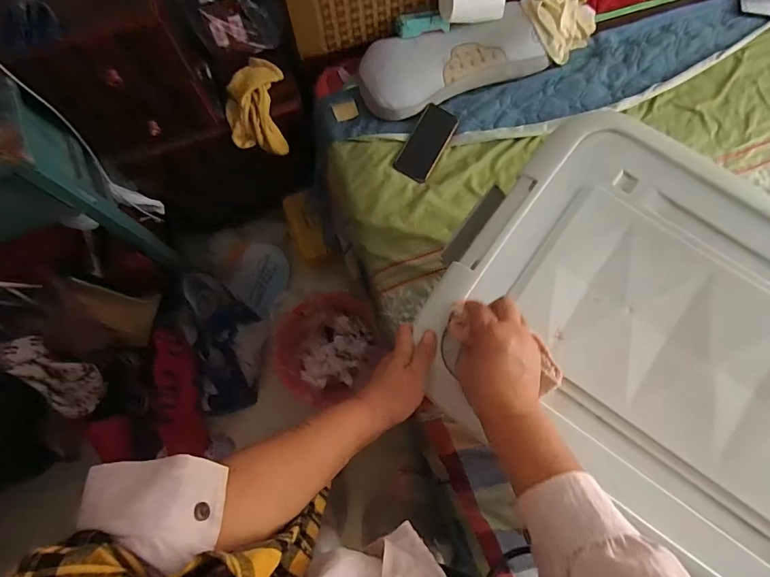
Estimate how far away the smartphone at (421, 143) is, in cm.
91.8
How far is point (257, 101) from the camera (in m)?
0.886
